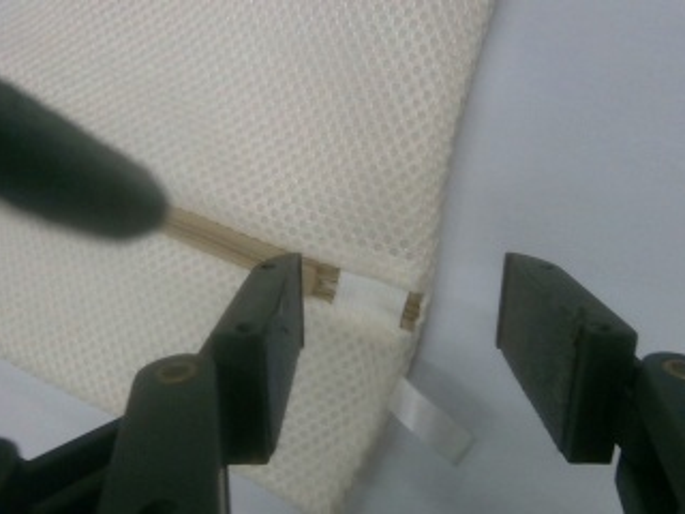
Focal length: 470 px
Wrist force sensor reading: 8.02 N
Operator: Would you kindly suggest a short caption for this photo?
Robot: Gripper above white mesh fabric
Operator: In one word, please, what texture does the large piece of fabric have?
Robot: Mesh
Operator: Which one is more in the foreground, the point at (574, 260) or the point at (103, 369)?
Robot: The point at (574, 260)
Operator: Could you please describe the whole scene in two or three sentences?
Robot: A white mesh fabric item with a tan strip running across it lies on a plain, pale surface. A small white tag sticks out from its edge. Dark gripper jaws are visible on the left and right, and a blurry dark object extends in from the left.
Operator: Quick one: depth of the white tag at (433, 422)?
Robot: 16.0 centimetres
Operator: Is the distance from the camera to the point at (442, 485) greater than the distance to the point at (31, 91)?
Robot: No
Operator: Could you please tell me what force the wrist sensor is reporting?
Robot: The wrist force sensor is reporting 8.02 N.
